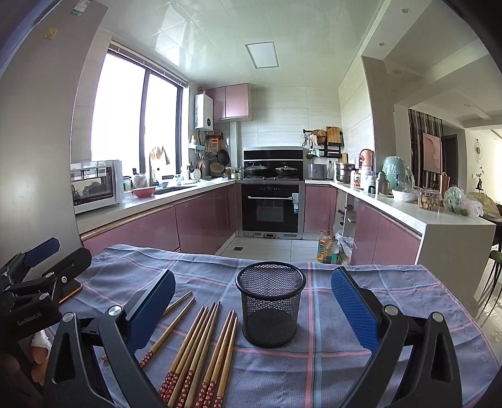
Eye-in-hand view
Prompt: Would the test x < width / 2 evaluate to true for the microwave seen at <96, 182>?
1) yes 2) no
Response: 1

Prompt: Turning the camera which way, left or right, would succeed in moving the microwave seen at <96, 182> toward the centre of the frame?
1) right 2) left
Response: 2

